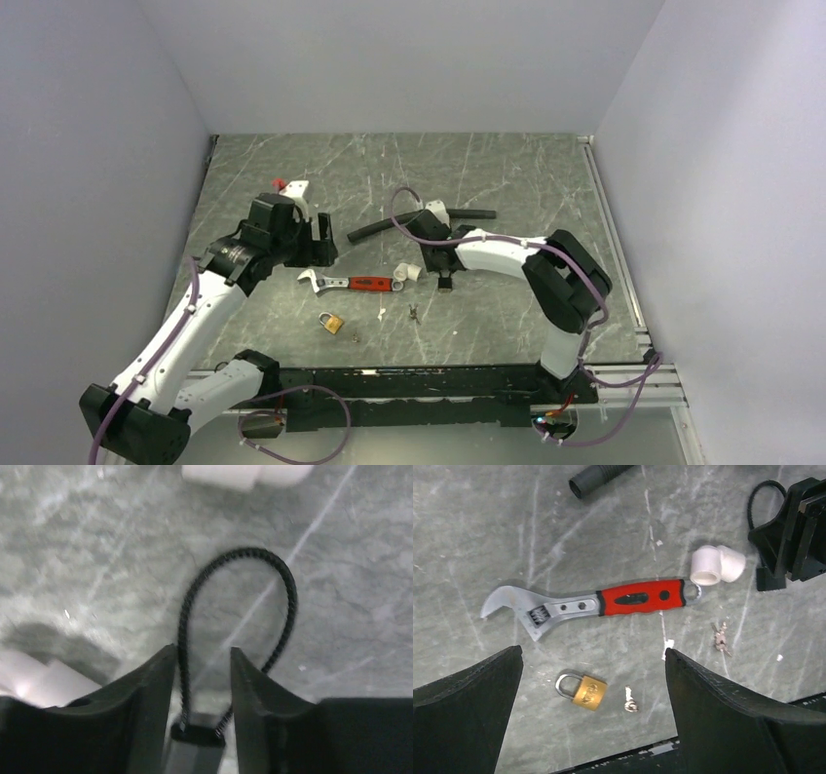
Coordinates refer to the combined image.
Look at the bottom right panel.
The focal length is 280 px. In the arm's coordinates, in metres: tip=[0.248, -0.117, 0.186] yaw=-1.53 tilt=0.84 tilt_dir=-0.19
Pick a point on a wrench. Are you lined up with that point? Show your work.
Wrench: at (588, 603)
Where the gripper would land if it went straight down: (561, 624)
Offset right in the image ≈ 0.029 m
Offset up in the image ≈ 0.024 m
Image right, in the arm's axes = (cos(yaw), sin(yaw)) = (cos(-1.53), sin(-1.53)) = (0.041, -0.999)
Image up, in the arm's axes = (-sin(yaw), cos(yaw)) = (0.999, 0.041)
Move = offset right · image right + offset up · image up = 0.029 · (0.041, -0.999) + 0.024 · (0.999, 0.041) = (0.025, -0.028) m
Goal = tip + move = (0.248, -0.117) + (0.025, -0.028) = (0.273, -0.145) m
Distance to move = √(0.025² + (-0.028)²) = 0.038 m
Lined up (within 0.02 m)? 0.038 ≥ 0.02, so no
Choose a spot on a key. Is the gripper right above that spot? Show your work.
Key: at (630, 699)
Where the gripper would land if it went straight down: (561, 624)
Offset right in the image ≈ 0.086 m
Offset up in the image ≈ -0.098 m
Image right, in the arm's axes = (cos(yaw), sin(yaw)) = (cos(-1.53), sin(-1.53)) = (0.041, -0.999)
Image up, in the arm's axes = (-sin(yaw), cos(yaw)) = (0.999, 0.041)
Move = offset right · image right + offset up · image up = 0.086 · (0.041, -0.999) + (-0.098) · (0.999, 0.041) = (-0.094, -0.090) m
Goal = tip + move = (0.248, -0.117) + (-0.094, -0.090) = (0.154, -0.207) m
Distance to move = √((-0.094)² + (-0.090)²) = 0.130 m
Lined up (within 0.02 m)? 0.130 ≥ 0.02, so no
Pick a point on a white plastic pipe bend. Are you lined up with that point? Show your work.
White plastic pipe bend: at (717, 565)
Where the gripper would land if it went straight down: (561, 624)
Offset right in the image ≈ 0.170 m
Offset up in the image ≈ 0.068 m
Image right, in the arm's axes = (cos(yaw), sin(yaw)) = (cos(-1.53), sin(-1.53)) = (0.041, -0.999)
Image up, in the arm's axes = (-sin(yaw), cos(yaw)) = (0.999, 0.041)
Move = offset right · image right + offset up · image up = 0.170 · (0.041, -0.999) + 0.068 · (0.999, 0.041) = (0.075, -0.167) m
Goal = tip + move = (0.248, -0.117) + (0.075, -0.167) = (0.323, -0.284) m
Distance to move = √(0.075² + (-0.167)²) = 0.183 m
Lined up (within 0.02 m)? 0.183 ≥ 0.02, so no
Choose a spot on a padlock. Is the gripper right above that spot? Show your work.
Padlock: at (583, 691)
Where the gripper would land if it went straight down: (561, 624)
Offset right in the image ≈ 0.024 m
Offset up in the image ≈ -0.079 m
Image right, in the arm's axes = (cos(yaw), sin(yaw)) = (cos(-1.53), sin(-1.53)) = (0.041, -0.999)
Image up, in the arm's axes = (-sin(yaw), cos(yaw)) = (0.999, 0.041)
Move = offset right · image right + offset up · image up = 0.024 · (0.041, -0.999) + (-0.079) · (0.999, 0.041) = (-0.078, -0.027) m
Goal = tip + move = (0.248, -0.117) + (-0.078, -0.027) = (0.170, -0.144) m
Distance to move = √((-0.078)² + (-0.027)²) = 0.083 m
Lined up (within 0.02 m)? 0.083 ≥ 0.02, so no
